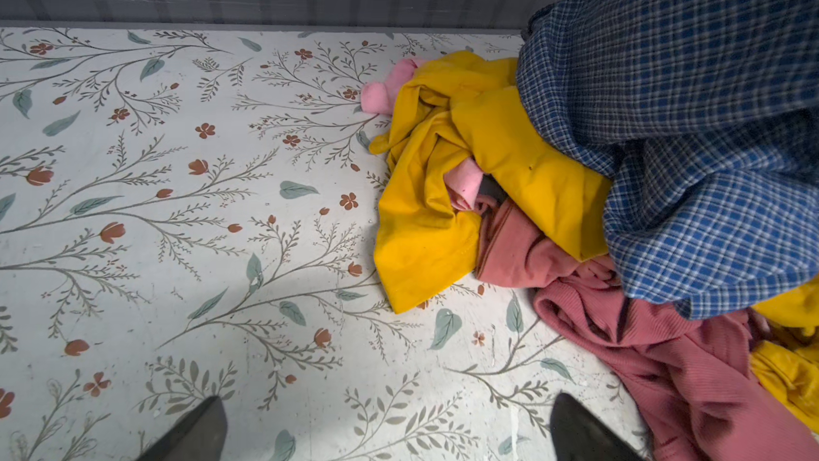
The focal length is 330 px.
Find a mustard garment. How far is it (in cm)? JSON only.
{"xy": [459, 115], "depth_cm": 24.0}
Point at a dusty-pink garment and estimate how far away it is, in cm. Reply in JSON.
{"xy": [738, 453], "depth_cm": 18.9}
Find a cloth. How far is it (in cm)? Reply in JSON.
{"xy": [462, 179], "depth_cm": 25.7}
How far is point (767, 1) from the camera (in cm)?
12.0
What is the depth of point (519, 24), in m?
0.533
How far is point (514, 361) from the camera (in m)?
0.241
